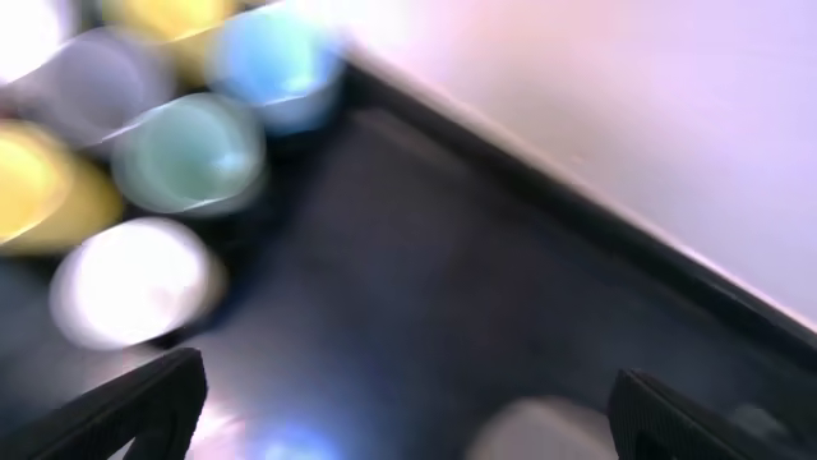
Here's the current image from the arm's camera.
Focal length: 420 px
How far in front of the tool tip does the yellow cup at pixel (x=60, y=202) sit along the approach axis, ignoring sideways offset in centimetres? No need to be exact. Looks like 16cm.
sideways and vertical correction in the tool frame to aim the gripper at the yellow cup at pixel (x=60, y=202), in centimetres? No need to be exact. Shift 22cm to the left and 3cm down.
